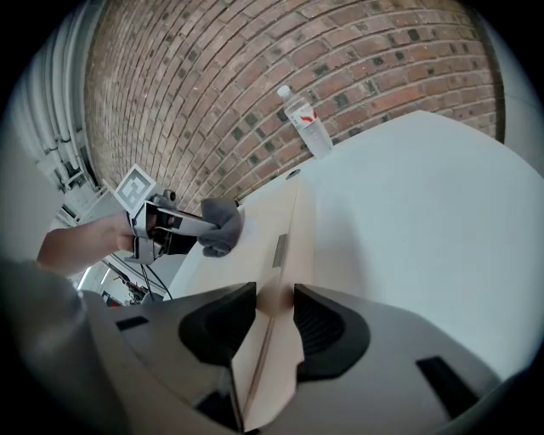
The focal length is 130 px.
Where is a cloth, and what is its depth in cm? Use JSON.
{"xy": [221, 225], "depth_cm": 21.9}
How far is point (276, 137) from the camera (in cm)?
41.1
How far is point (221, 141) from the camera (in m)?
0.459
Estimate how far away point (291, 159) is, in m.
0.460
